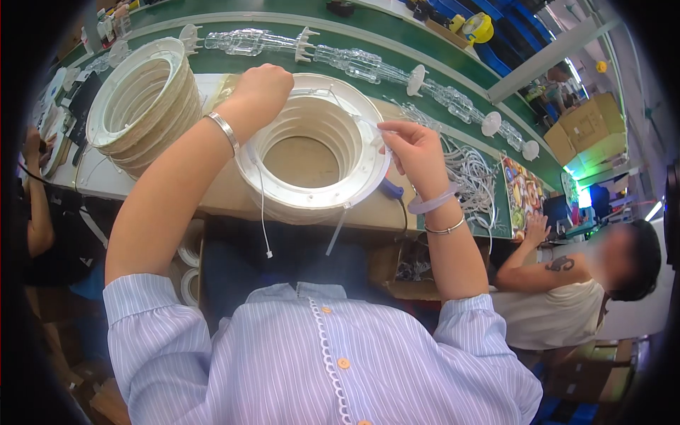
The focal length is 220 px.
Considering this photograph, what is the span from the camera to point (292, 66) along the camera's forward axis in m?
0.471

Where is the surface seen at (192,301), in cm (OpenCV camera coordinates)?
(-77.2, 43.2, 80.8)

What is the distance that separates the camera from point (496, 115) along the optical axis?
0.586 meters

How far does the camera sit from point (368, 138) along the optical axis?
326 millimetres

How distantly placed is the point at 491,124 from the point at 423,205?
0.625 m

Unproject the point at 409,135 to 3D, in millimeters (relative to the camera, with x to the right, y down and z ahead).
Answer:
(76, -101, 261)

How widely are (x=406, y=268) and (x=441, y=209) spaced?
80.8cm

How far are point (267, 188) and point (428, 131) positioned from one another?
216mm

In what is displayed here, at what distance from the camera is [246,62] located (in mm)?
440

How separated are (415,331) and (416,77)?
602 mm

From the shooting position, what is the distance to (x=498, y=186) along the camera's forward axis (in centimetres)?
61.6

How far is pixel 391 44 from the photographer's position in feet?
1.968

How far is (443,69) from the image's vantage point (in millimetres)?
655

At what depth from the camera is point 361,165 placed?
0.307m

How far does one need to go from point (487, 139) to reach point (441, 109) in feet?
0.778

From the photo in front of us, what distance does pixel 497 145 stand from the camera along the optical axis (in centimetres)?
69.4

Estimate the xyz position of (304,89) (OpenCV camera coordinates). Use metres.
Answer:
(-0.071, -0.198, 0.300)
